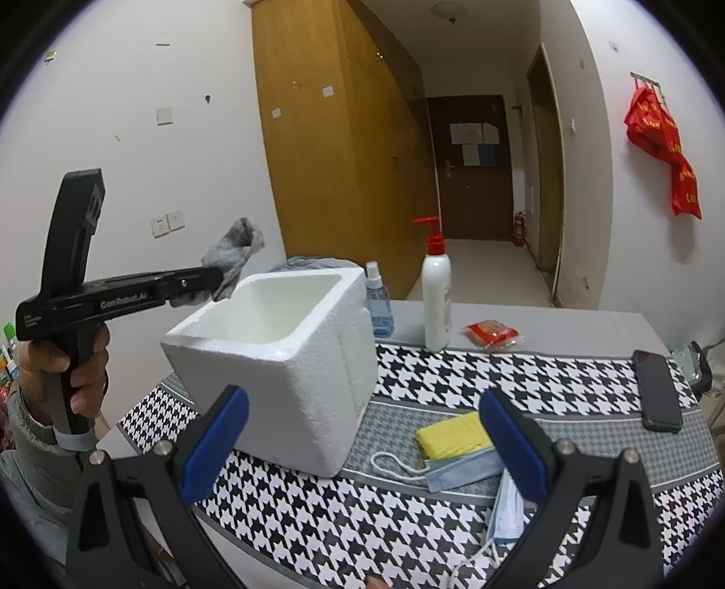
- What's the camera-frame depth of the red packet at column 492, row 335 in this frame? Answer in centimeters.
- The red packet at column 492, row 335 has a depth from the camera of 39.2 centimeters.
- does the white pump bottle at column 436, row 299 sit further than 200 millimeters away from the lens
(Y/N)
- Y
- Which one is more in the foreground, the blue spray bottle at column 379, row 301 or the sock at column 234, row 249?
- Of the blue spray bottle at column 379, row 301 and the sock at column 234, row 249, nearest the camera position is the sock.
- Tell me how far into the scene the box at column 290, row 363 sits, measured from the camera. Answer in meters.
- The camera sees the box at column 290, row 363 at a depth of 0.177 meters.
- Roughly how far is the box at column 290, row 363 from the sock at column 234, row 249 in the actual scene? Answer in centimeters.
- As the crow flies, the box at column 290, row 363 to the sock at column 234, row 249 is 11.8 centimeters.
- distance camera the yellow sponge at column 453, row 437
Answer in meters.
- The camera is separated from the yellow sponge at column 453, row 437 by 0.235 meters.
